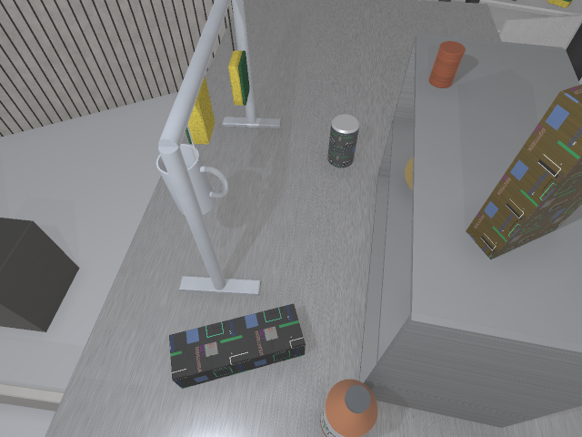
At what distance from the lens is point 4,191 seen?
207.6 cm

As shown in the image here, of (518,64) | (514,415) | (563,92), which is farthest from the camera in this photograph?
(518,64)

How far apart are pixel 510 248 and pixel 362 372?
375 mm

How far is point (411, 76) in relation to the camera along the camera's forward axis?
688 mm

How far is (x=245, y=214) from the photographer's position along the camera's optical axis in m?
0.856

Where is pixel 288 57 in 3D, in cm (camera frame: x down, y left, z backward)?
(-53.4, 0.8, -123.2)

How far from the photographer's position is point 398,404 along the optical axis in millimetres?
617

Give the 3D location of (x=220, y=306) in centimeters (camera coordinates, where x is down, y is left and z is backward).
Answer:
(17.2, 13.8, -72.6)

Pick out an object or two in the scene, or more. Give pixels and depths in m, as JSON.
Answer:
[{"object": "sponge", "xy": [239, 77], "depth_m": 0.747}, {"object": "cylinder", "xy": [446, 64], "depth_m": 0.512}, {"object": "bottle", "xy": [348, 410], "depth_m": 0.460}, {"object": "can", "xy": [343, 140], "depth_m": 0.859}]

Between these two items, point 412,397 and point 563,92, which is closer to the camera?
point 563,92

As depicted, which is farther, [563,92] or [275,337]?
[275,337]

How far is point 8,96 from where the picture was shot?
2.185 metres

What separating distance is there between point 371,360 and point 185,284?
383mm

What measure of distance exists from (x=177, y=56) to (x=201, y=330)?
2.252 meters

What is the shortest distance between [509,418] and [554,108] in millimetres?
484

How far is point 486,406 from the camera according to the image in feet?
1.701

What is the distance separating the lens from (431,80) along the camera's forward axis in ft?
1.785

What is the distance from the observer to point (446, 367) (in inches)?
16.60
